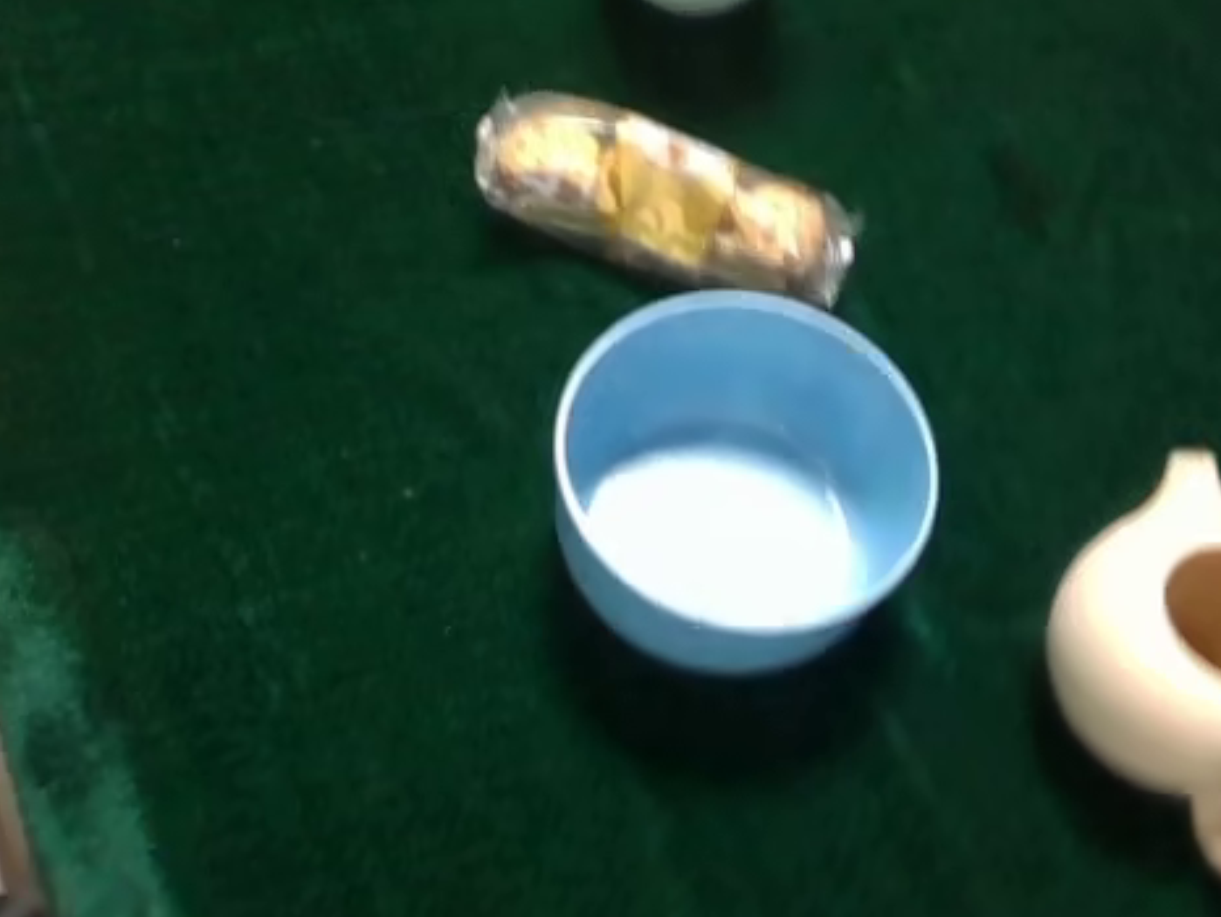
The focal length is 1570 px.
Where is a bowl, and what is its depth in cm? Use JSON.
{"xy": [740, 446], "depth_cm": 52.4}
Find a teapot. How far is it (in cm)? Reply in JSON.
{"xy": [1201, 624], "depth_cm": 48.4}
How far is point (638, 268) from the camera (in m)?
0.550
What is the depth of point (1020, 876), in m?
0.474
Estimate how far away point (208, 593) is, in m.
0.482
